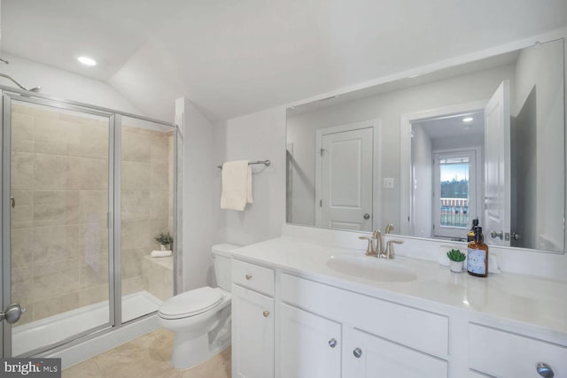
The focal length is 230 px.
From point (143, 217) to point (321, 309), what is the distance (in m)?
2.06

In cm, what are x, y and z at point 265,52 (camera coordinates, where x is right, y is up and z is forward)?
(-12, 90, 154)

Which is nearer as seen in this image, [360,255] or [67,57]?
[360,255]

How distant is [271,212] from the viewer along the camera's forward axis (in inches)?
79.0

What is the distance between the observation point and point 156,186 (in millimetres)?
2379

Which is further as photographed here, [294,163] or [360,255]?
[294,163]

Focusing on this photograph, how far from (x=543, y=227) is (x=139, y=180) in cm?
287

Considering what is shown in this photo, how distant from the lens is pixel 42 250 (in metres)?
1.89

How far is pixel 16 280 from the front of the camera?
1.65 m

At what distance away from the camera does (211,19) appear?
1398mm

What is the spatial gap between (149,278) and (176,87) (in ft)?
6.17

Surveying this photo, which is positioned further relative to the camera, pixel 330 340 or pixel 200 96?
pixel 200 96

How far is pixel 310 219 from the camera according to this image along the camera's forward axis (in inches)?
69.6

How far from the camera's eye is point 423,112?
1.32 meters

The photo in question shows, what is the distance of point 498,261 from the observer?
1093mm

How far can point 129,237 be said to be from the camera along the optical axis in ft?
7.24

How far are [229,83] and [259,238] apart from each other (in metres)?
1.33

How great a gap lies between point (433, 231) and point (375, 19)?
1.15 metres

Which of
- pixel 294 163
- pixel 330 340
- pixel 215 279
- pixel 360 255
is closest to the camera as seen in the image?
pixel 330 340

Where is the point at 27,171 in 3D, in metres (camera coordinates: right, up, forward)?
(-1.88, 0.13, 1.70)

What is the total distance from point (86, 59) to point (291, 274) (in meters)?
2.48

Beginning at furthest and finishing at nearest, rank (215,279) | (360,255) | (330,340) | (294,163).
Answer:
(215,279) → (294,163) → (360,255) → (330,340)

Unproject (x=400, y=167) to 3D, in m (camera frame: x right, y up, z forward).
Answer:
(0.69, 0.13, 1.38)
